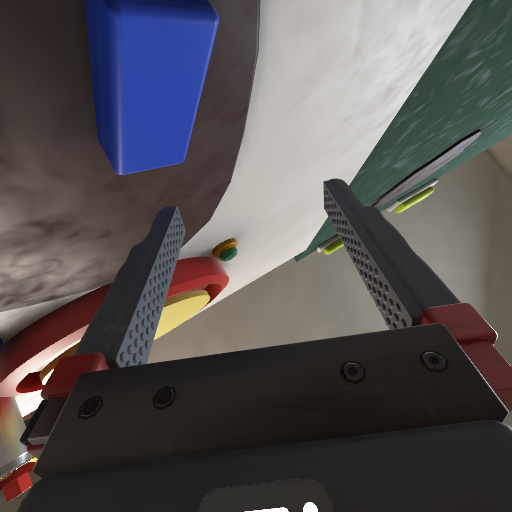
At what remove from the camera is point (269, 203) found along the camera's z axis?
0.481 metres

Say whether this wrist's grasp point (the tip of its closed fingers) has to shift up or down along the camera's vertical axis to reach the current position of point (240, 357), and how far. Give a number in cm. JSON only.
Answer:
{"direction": "down", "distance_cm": 4.9}

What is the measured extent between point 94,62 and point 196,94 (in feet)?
0.149

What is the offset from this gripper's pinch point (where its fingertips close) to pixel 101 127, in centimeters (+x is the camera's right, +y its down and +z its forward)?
(-8.1, -4.1, -0.8)

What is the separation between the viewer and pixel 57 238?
0.790 ft

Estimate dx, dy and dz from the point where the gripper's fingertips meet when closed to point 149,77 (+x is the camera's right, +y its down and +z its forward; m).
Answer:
(-0.044, -0.049, -0.039)

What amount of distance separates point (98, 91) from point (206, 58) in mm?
54

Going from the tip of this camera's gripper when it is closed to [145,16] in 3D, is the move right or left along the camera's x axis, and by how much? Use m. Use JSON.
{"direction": "left", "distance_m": 0.037}

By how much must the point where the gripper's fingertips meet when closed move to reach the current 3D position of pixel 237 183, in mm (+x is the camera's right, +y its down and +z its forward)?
(-20, -60, 191)

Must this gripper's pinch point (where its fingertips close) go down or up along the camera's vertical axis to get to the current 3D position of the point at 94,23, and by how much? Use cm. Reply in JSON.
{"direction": "up", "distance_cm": 6.3}

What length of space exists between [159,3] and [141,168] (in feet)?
0.279

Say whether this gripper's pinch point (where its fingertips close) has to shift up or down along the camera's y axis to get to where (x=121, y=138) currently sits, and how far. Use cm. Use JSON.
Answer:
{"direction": "up", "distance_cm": 3.1}

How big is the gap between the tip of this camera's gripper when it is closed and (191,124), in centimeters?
5.7

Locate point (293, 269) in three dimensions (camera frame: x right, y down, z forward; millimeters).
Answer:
(318, 114, 2494)

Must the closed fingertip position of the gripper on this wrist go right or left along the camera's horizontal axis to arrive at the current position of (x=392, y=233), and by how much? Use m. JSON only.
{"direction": "right", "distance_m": 0.052}

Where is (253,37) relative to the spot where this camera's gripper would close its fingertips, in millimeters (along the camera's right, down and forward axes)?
(1, -101, 8)

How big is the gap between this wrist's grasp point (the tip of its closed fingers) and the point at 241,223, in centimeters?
32.9

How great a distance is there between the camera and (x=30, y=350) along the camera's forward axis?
38.8 centimetres

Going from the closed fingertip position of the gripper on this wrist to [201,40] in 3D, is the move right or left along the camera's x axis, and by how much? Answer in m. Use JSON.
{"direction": "left", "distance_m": 0.021}

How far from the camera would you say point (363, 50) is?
262 mm
